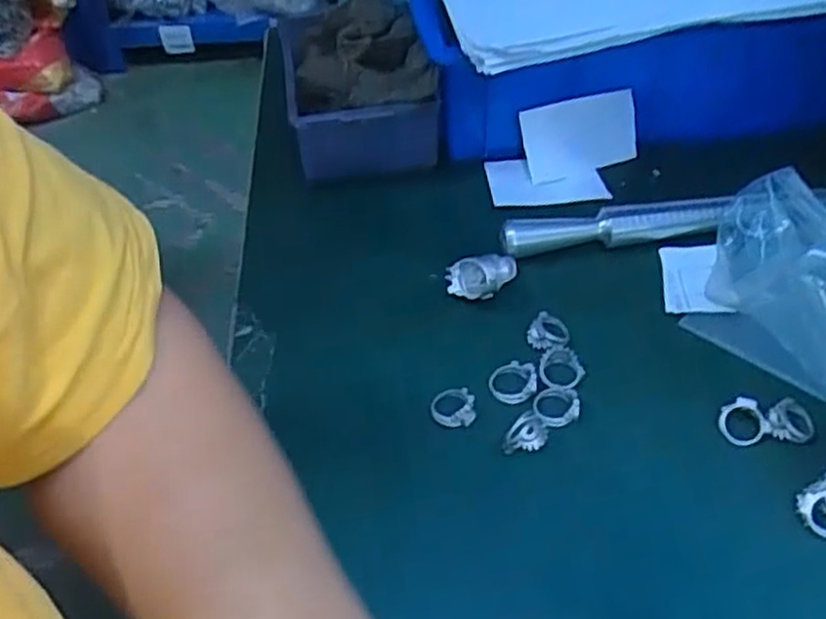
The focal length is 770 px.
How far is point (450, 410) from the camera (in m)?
0.374
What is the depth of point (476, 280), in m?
0.415
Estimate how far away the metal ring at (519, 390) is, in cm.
38.2
